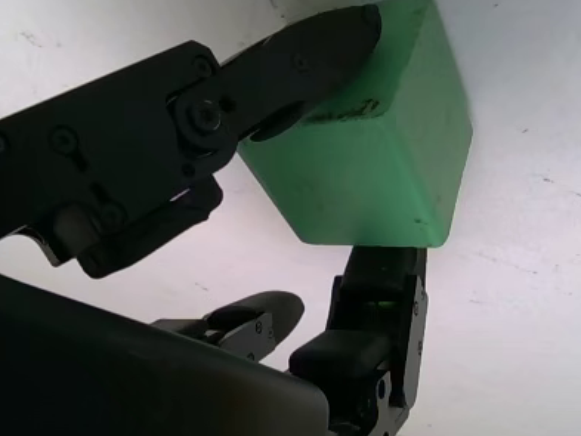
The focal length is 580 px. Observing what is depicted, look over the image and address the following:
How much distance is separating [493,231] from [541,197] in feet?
0.11

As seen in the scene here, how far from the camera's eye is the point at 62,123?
0.08 m

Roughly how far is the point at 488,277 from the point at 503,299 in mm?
25

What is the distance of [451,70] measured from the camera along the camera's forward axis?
16.8 cm

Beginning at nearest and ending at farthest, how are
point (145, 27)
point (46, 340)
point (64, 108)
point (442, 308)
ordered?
1. point (46, 340)
2. point (64, 108)
3. point (145, 27)
4. point (442, 308)

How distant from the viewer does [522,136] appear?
7.52 inches

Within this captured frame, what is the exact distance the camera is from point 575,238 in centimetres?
23.1

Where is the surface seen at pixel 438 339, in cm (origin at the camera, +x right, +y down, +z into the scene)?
(9.5, 7.8, 37.2)

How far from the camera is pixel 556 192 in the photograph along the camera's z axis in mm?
211

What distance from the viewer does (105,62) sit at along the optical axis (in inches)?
8.66

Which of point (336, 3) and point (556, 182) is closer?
point (336, 3)

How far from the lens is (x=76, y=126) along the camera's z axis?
81 mm

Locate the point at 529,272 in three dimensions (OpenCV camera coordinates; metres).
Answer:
(0.108, 0.025, 0.264)

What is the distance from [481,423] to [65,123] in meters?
0.53

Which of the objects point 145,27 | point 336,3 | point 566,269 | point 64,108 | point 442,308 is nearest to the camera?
point 64,108

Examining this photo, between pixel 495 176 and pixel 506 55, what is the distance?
58mm

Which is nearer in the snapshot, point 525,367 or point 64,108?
point 64,108

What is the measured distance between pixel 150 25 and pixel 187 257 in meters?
0.20

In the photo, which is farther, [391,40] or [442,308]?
[442,308]

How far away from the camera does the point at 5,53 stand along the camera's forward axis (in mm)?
235

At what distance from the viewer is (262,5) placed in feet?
0.57

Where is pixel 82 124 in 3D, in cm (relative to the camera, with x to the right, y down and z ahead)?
(-2.9, -1.3, 8.1)

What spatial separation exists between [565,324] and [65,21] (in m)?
0.27
